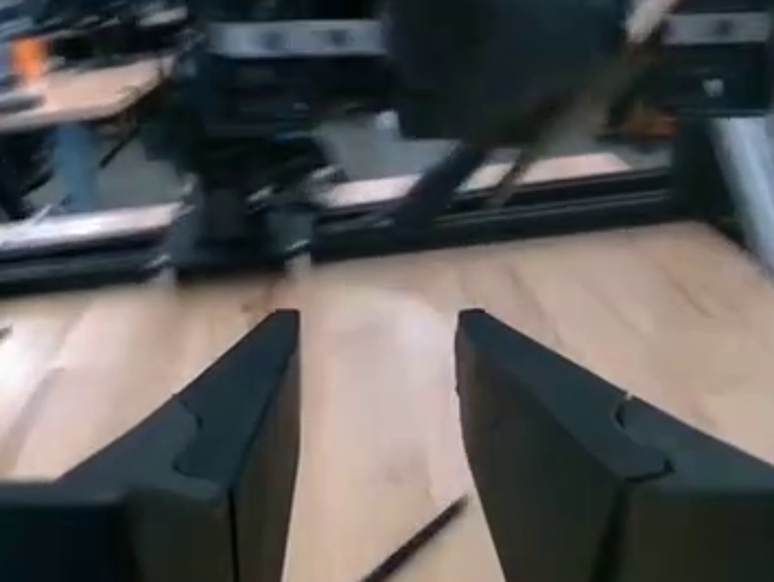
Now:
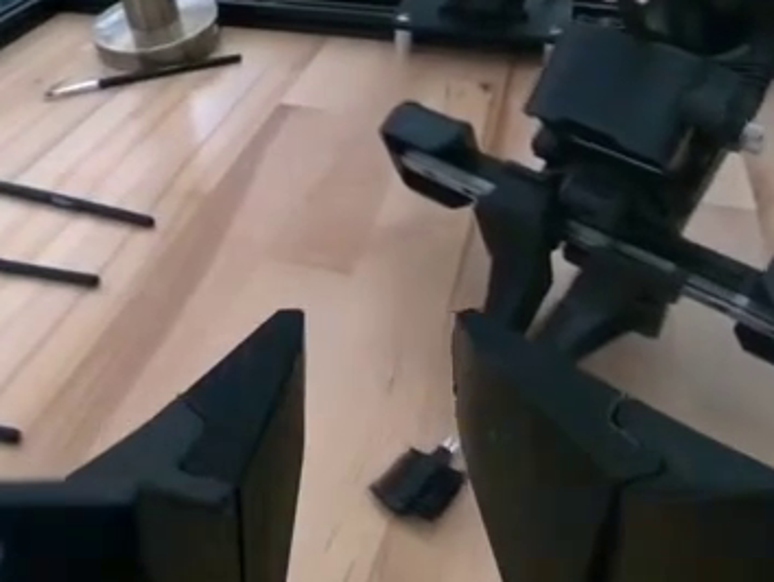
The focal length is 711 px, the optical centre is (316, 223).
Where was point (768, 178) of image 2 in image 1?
hidden
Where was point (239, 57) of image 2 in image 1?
[7, 330]
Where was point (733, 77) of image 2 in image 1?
moved
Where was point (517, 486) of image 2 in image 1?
on the gripper
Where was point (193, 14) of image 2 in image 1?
out of view
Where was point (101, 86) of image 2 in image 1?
out of view
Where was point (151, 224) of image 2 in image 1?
out of view
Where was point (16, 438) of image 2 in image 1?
out of view
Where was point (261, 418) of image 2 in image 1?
on the gripper
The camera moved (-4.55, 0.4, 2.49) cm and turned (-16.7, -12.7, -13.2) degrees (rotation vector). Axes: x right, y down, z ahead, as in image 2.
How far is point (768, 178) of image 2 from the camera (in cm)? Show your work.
Same point in image 1: hidden, so can't triangulate
Depth by eye ≈ 37.9 cm
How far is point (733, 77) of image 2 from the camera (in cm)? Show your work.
Same point in image 1: it moved, so can't triangulate
Depth by eye ≈ 21.8 cm
